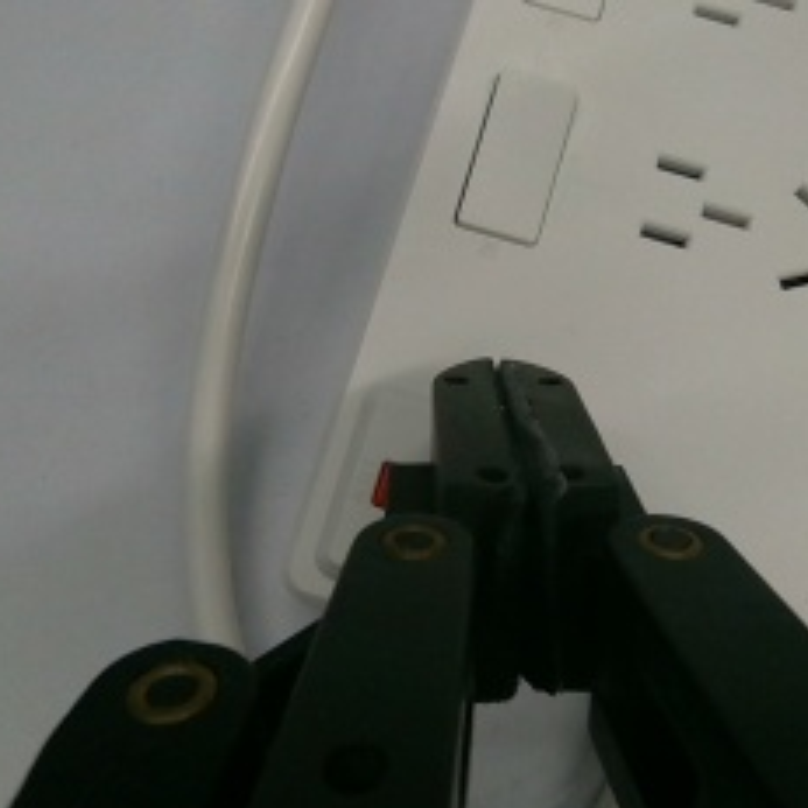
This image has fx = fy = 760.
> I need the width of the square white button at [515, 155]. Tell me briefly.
Around 1.4 cm across.
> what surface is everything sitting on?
A plain, pale grey-blue surface.
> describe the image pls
A black gripper with its jaws together is over one end of a white power strip, partly covering a small red part, with a white cable curving along the left.
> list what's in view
A white power strip with sockets and rectangular switches, a white cable, a small red part, and a black gripper.
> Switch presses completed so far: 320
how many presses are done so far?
320 presses
